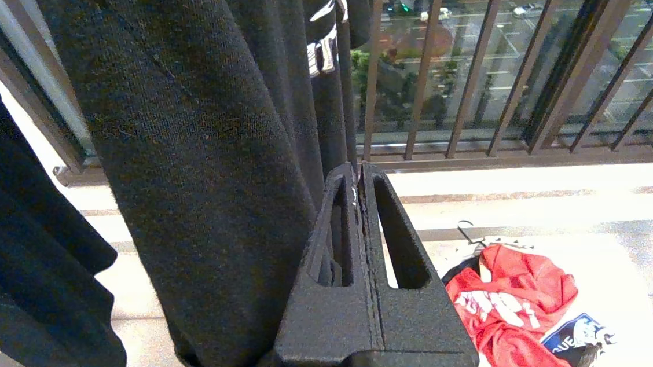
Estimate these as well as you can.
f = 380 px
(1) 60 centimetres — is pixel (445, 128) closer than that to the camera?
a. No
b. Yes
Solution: a. No
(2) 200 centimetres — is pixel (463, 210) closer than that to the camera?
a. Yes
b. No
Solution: a. Yes
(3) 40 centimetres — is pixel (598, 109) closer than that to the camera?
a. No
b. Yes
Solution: a. No
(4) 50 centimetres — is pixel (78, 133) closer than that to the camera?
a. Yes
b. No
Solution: b. No
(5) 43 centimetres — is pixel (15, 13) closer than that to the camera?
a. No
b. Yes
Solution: a. No
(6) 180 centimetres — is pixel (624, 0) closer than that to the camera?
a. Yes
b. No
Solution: a. Yes
